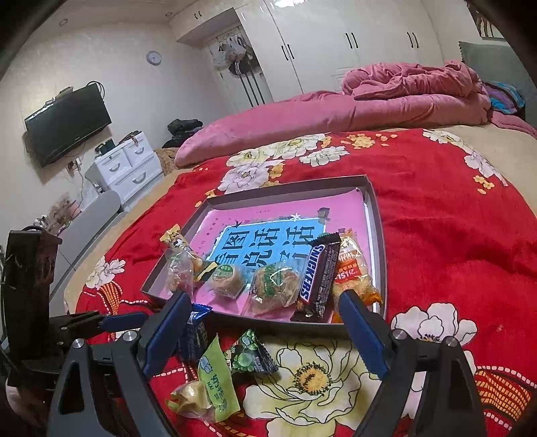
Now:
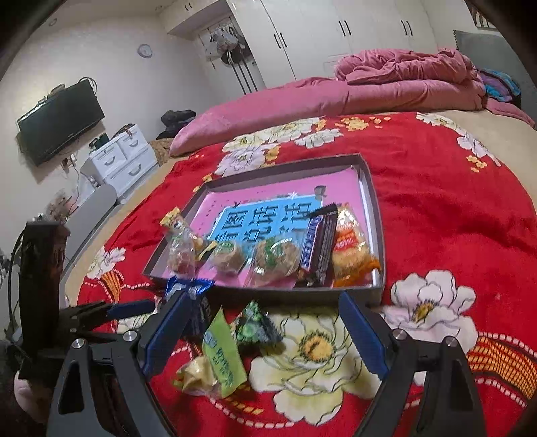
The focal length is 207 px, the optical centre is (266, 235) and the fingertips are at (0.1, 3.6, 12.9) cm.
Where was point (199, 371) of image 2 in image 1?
[194, 395]
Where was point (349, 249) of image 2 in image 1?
[350, 281]
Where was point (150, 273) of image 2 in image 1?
[148, 291]
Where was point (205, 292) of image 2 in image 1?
[202, 318]
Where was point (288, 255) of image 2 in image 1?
[287, 284]
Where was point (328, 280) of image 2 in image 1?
[327, 313]
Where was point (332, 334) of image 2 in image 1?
[328, 367]
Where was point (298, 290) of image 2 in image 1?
[296, 322]
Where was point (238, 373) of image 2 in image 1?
[232, 400]
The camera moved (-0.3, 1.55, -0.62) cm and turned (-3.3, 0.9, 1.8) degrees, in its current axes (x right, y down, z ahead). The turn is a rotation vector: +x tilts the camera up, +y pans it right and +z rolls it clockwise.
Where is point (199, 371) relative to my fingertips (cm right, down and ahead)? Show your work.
Same point in image 1: (194, 395)
Lens distortion: too large to triangulate
Depth by eye ≈ 14.3 cm
Right of the camera ≈ -5.7 cm
Down from the camera ≈ 11.7 cm
Offset = (right, down, depth) − fingertips = (-5.7, 11.7, 14.3) − (0.1, 3.6, 12.9) = (-5.8, 8.1, 1.4) cm
If I closed now, would that point be between the fingertips? no
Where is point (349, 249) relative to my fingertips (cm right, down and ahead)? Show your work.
Same point in image 1: (350, 281)
Lens distortion: too large to triangulate
Depth by eye ≈ 17.6 cm
Right of the camera ≈ 7.5 cm
Down from the camera ≈ 1.2 cm
Offset = (right, down, depth) − fingertips = (7.5, 1.2, 17.6) − (0.1, 3.6, 12.9) = (7.4, -2.4, 4.7) cm
If I closed now, would that point be between the fingertips? no
